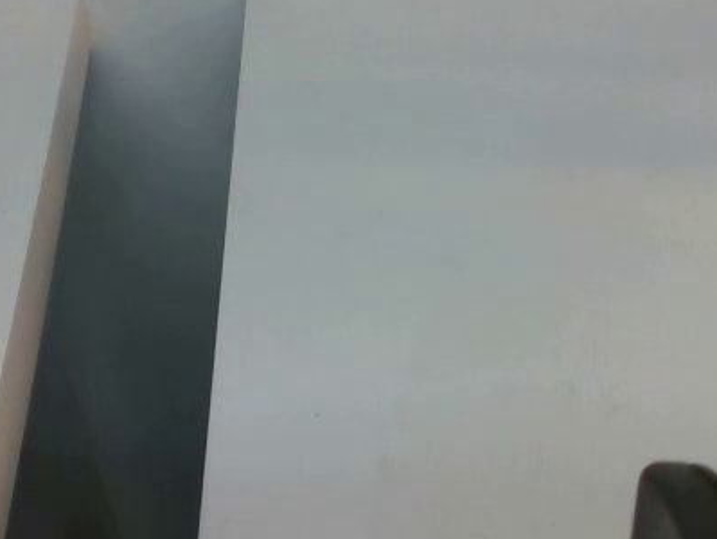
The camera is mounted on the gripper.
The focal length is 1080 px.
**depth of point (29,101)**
54 centimetres.

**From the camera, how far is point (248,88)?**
52 centimetres.

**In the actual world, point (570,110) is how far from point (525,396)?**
18 centimetres.

